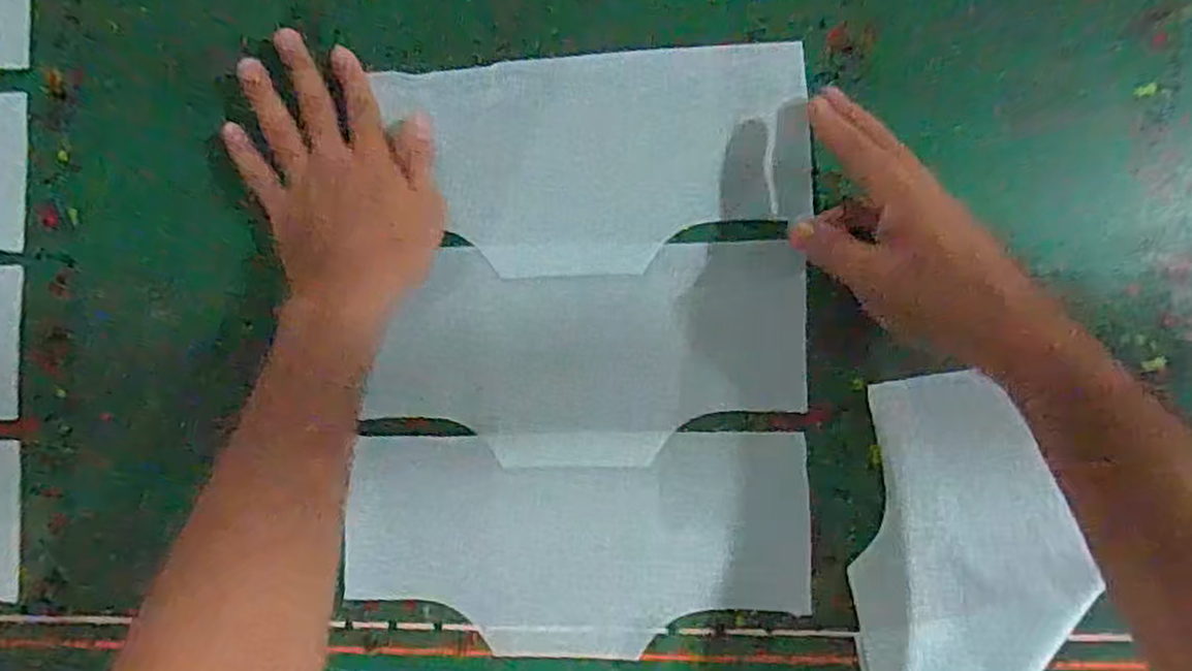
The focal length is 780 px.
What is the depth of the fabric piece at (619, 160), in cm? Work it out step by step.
Endpoints: (383, 118), (807, 79)
Real size ≈ 26.4 cm
Size in pixels = √((807 - 383)² + (118 - 79)²) = 426 px
Depth = focal length × real size / size in pixels = 780 × 26.4 / 426 = 48.3 cm
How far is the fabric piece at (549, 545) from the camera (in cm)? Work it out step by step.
Endpoints: (343, 551), (811, 545)
Real size ≈ 29.1 cm
Size in pixels = √((811 - 343)² + (551 - 545)²) = 468 px
Depth = focal length × real size / size in pixels = 780 × 29.1 / 468 = 48.5 cm
